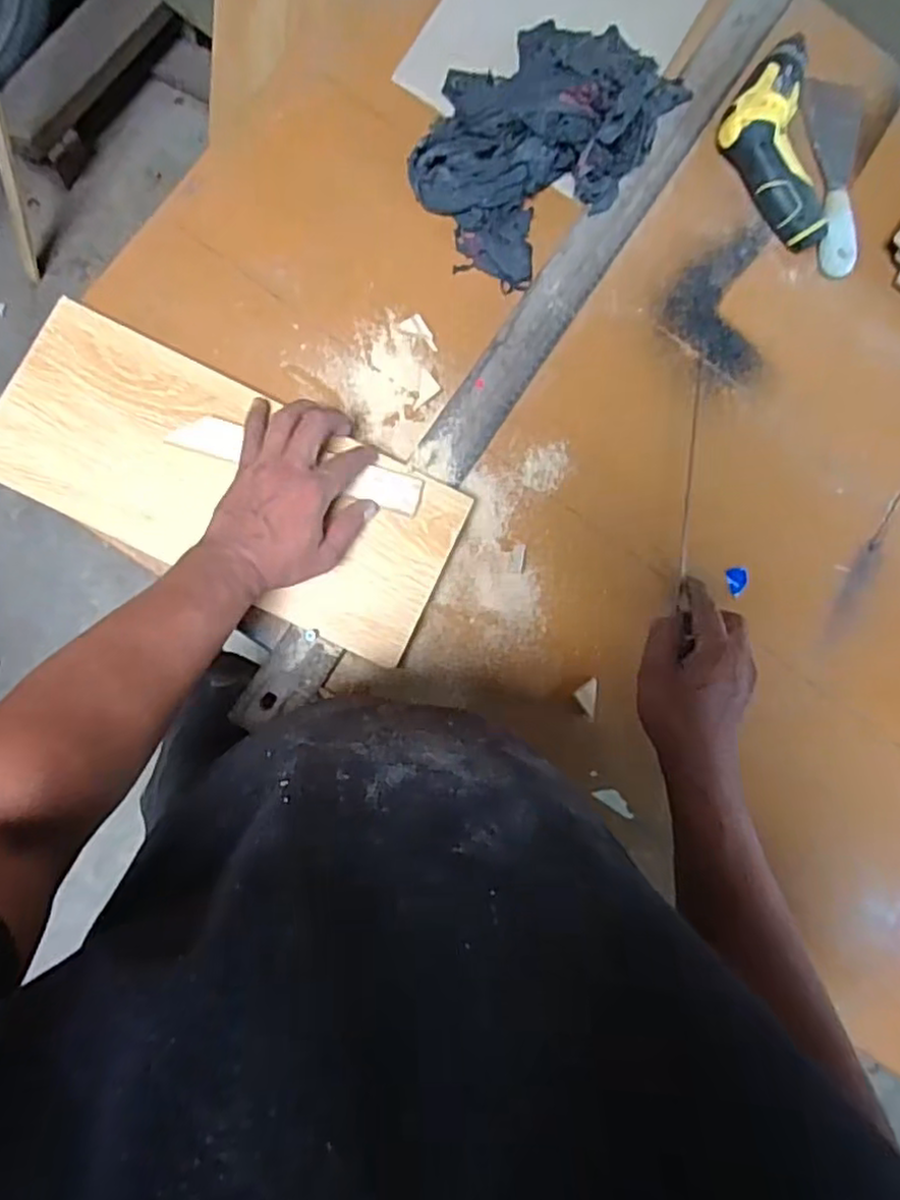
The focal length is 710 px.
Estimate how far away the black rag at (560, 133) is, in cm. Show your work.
Opposite edges: (638, 50), (457, 268)
Physical span across the line of sight ≈ 24.9 cm
Span in the image = √((638 - 457)² + (268 - 50)²) = 283 px
Depth = focal length × physical span / span in the image = 710 × 24.9 / 283 = 62.5 cm
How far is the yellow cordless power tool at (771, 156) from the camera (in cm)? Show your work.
Opposite edges: (775, 45), (801, 252)
Physical span across the line of sight ≈ 19.5 cm
Span in the image = √((801 - 775)² + (252 - 45)²) = 209 px
Depth = focal length × physical span / span in the image = 710 × 19.5 / 209 = 66.2 cm
